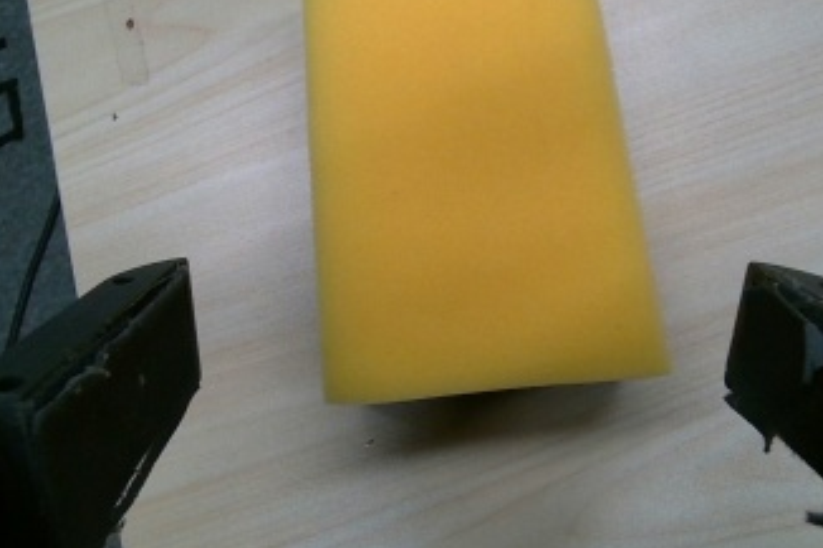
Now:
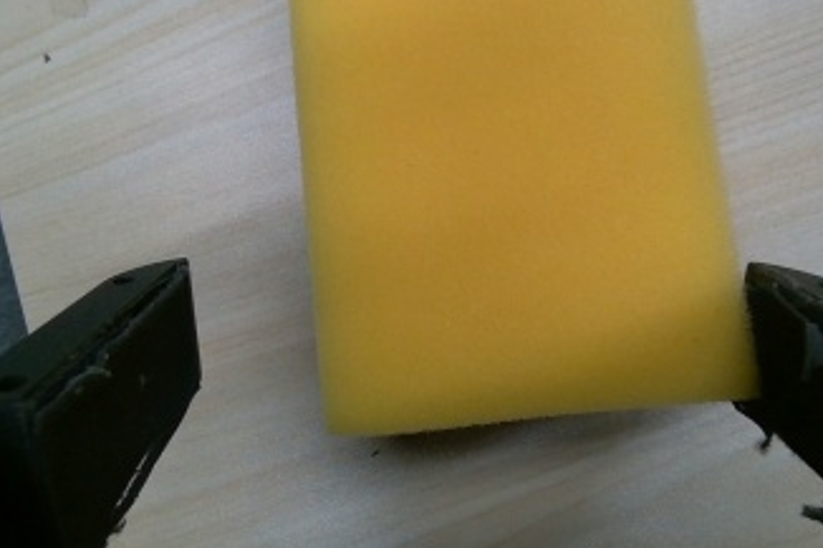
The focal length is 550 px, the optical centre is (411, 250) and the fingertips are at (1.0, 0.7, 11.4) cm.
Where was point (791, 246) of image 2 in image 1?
[722, 265]
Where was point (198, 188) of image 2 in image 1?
[229, 219]
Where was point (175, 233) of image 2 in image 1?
[209, 256]
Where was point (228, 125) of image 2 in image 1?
[256, 168]
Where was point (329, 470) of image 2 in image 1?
[329, 458]
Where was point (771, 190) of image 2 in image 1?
[703, 220]
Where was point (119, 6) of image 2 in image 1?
[175, 76]
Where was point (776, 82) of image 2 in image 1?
[703, 132]
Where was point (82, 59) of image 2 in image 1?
[142, 117]
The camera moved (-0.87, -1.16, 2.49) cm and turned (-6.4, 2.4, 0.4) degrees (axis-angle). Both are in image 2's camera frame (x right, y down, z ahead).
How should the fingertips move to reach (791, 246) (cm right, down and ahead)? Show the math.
In image 1: (722, 265)
Lens distortion: small
With the camera's turn undone = (722, 265) rotated by (6.4, -2.4, -0.4) degrees = (693, 202)
Disparity in x = 693 - 791 = -98 px
Pixels from centre = 693 - 411 = 282 px
Depth = (focal length × move right - pixels from centre × move ahead) / disparity = (550 × (-0.87) - 282 × 2.49) / (-98) = (-478.5 - 702.18) / (-98) = -1180.68 / (-98) = 12.0 cm
Right of the camera = (x - centre x) × depth / focal length = (791 - 411) × 12.0 / 550 = 8.3 cm
Down from the camera = (y - centre y) × depth / focal length = (246 - 250) × 12.0 / 550 = -0.1 cm
Offset = (right, down, depth) - fingertips = (8.3, -0.1, 12.0) - (1.0, 0.7, 11.4) = (7.3, -0.8, 0.6) cm
Between the fingers? no
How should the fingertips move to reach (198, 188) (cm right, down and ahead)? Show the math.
In image 1: (229, 219)
Lens distortion: small
With the camera's turn undone = (229, 219) rotated by (6.4, -2.4, -0.4) degrees = (200, 157)
Disparity in y = 157 - 188 = -31 px
Pixels from centre = 157 - 250 = -93 px
Depth = (focal length × move down - pixels from centre × move ahead) / disparity = (550 × (-1.16) - (-93) × 2.49) / (-31) = (-638 - (-231.57)) / (-31) = -406.43 / (-31) = 13.1 cm
Right of the camera = (x - centre x) × depth / focal length = (198 - 411) × 13.1 / 550 = -5.1 cm
Down from the camera = (y - centre y) × depth / focal length = (188 - 250) × 13.1 / 550 = -1.5 cm
Offset = (right, down, depth) - fingertips = (-5.1, -1.5, 13.1) - (1.0, 0.7, 11.4) = (-6.1, -2.2, 1.7) cm
Between the fingers? no
